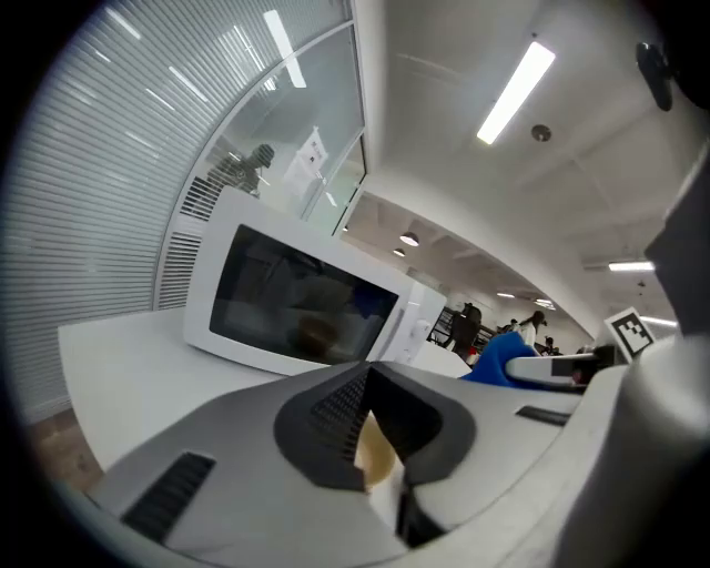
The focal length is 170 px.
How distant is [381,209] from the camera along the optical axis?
12.148 feet

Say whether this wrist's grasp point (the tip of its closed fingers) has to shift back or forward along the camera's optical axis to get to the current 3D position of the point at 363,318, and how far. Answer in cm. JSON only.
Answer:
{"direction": "forward", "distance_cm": 16.7}

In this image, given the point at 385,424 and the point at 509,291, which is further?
the point at 509,291

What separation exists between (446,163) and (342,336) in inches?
122.03

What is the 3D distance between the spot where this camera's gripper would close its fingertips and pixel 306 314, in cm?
16.0

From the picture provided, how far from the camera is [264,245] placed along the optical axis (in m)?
0.194

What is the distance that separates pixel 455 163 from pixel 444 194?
2.096ft

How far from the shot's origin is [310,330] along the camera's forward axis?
0.810ft

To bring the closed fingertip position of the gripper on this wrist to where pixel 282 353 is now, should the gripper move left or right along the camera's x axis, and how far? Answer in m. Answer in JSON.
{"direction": "left", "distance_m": 0.138}

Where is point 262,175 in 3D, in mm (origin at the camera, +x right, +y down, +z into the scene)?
(-571, -578, 763)

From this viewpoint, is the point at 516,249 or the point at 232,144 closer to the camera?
the point at 232,144

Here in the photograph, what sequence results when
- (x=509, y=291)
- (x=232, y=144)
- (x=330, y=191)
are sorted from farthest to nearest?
(x=509, y=291)
(x=330, y=191)
(x=232, y=144)

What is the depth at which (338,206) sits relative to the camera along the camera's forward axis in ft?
6.758

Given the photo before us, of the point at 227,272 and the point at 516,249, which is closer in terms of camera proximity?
the point at 227,272

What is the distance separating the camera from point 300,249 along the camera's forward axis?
0.212 meters

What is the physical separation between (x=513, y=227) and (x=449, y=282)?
77.67 inches

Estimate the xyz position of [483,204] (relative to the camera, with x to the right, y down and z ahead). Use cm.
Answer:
(190.3, -119.7, 222.9)

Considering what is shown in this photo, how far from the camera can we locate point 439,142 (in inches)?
83.94

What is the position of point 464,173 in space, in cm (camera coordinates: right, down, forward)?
(161.8, -171.7, 221.7)

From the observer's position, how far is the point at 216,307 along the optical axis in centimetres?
18.5

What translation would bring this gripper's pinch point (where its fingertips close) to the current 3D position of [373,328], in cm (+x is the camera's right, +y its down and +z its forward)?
(0.8, 3.5, 17.9)

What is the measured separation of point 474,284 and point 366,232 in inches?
119.60

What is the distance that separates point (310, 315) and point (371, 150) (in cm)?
228.4

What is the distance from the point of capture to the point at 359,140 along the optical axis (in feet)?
5.100

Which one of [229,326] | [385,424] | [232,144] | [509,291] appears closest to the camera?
[385,424]

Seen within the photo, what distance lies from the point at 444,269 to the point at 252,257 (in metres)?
4.270

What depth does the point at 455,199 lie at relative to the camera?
89.51 inches
